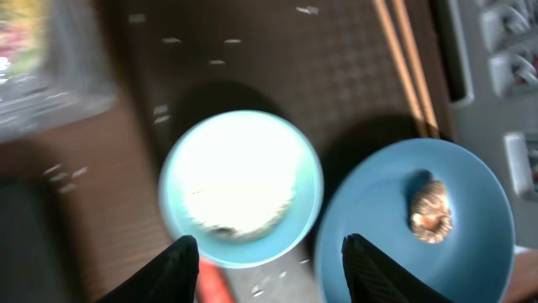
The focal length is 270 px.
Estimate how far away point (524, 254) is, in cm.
32.7
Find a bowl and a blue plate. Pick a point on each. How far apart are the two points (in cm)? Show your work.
Bowl: pixel (244, 146), depth: about 22.9 cm
Blue plate: pixel (462, 265), depth: about 27.9 cm
Gap across the image: about 25.2 cm
Depth gap = 27.9 - 22.9 = 5.0 cm
Distance = sqrt(gap across the image^2 + depth gap^2) = sqrt(25.2^2 + 5.0^2) = 25.7 cm
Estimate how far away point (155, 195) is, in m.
0.238
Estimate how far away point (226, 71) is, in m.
0.247
